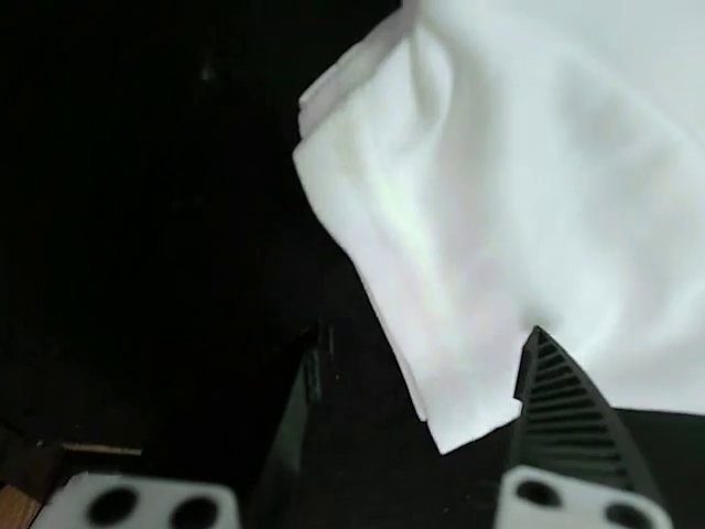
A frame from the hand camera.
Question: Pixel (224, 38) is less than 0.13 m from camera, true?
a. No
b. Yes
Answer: b

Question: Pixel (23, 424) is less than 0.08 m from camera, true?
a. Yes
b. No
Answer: b

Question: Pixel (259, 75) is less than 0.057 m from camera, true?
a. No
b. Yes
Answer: a

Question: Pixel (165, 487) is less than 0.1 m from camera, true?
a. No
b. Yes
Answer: b

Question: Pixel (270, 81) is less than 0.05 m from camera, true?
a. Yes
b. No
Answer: b

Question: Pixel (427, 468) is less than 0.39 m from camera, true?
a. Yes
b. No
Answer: a

